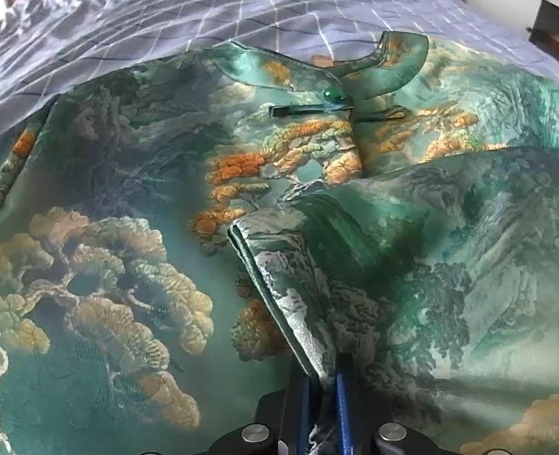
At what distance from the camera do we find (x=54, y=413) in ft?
0.265

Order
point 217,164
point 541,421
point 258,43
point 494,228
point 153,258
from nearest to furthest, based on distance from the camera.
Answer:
point 541,421 → point 494,228 → point 153,258 → point 217,164 → point 258,43

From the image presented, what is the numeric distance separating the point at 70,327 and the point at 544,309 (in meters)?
0.155

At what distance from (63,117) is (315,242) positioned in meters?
0.178

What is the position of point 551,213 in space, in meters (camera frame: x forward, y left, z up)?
(0.098, -0.098, 0.009)

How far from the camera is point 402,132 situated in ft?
0.551

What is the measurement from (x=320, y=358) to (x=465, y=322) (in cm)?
4.3

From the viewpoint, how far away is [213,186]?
5.87 inches

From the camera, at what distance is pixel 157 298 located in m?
0.111

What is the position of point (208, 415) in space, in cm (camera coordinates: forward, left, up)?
(8.4, 2.1, -5.1)

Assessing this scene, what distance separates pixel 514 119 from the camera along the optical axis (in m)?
0.165

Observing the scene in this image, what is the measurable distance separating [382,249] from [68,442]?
0.375 ft

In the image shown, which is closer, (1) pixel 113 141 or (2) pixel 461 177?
(2) pixel 461 177

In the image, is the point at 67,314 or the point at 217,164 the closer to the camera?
the point at 67,314

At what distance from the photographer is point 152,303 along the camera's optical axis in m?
0.110

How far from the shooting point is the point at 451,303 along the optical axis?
0.296 ft

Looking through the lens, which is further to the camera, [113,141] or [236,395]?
[113,141]

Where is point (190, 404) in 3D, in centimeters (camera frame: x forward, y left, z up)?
(8.6, 2.6, -4.9)

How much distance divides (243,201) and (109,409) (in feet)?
0.303

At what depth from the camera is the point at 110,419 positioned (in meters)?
0.081

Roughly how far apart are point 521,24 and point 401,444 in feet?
5.962

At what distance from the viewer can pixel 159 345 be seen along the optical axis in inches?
3.91

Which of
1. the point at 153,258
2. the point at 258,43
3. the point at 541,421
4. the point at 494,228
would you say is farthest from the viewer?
the point at 258,43
